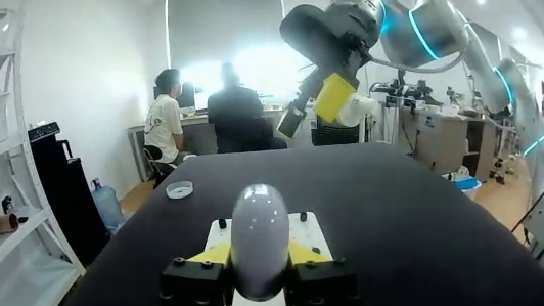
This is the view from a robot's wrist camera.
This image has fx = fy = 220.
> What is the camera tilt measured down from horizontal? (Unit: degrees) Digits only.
18
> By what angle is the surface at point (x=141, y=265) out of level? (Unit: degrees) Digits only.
0
